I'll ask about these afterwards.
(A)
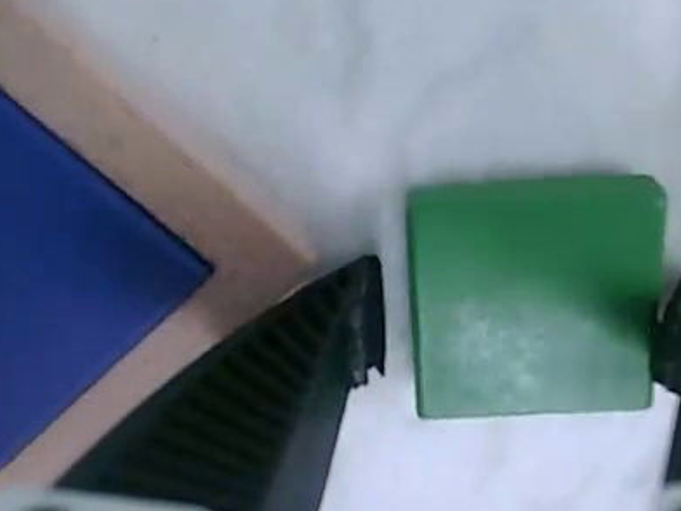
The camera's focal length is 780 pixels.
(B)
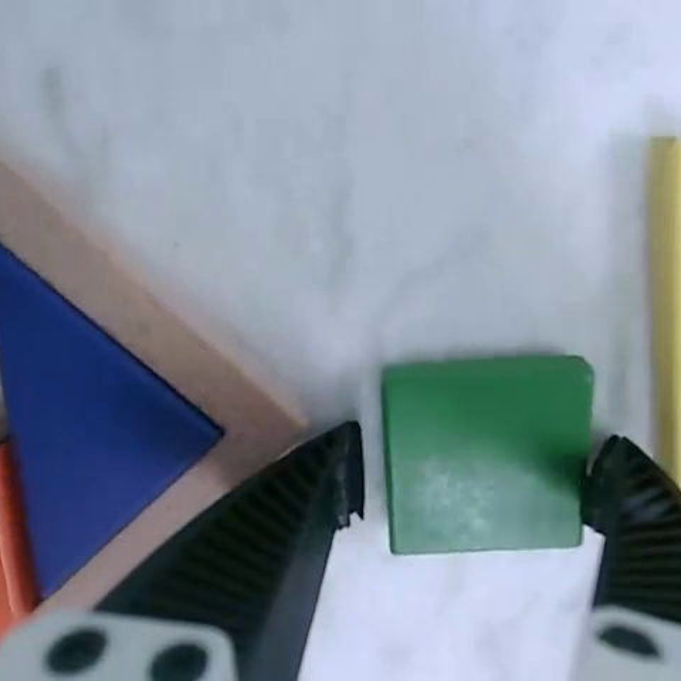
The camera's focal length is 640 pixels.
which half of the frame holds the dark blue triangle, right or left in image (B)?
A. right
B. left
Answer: B
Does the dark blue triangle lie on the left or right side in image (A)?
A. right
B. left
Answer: B
